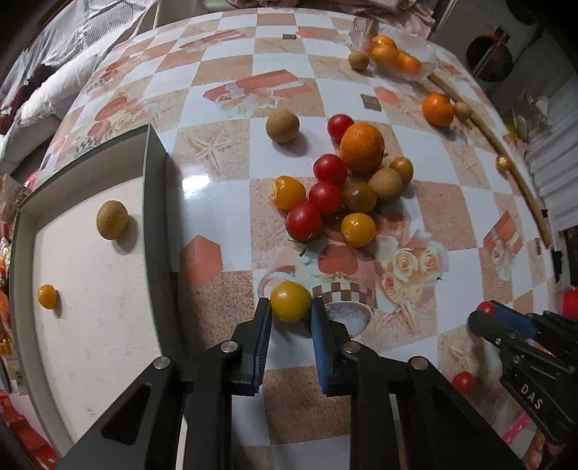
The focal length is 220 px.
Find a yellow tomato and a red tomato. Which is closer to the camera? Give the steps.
Yellow tomato: pixel (289, 297), depth ≈ 11.0 cm
Red tomato: pixel (330, 169), depth ≈ 13.9 cm
Depths: 11.0 < 13.9
Closer to the camera: yellow tomato
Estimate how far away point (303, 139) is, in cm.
16.3
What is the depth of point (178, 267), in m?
0.133
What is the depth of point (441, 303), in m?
0.140
